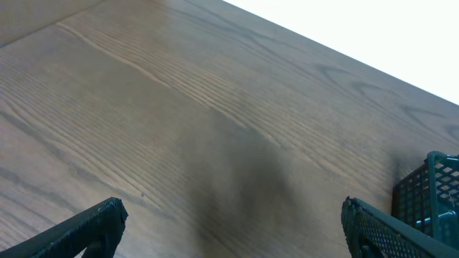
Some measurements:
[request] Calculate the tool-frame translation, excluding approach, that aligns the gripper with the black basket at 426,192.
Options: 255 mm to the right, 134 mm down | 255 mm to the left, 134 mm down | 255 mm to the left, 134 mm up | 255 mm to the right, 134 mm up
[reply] 255 mm to the right, 134 mm down
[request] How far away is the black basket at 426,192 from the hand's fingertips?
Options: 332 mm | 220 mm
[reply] 332 mm
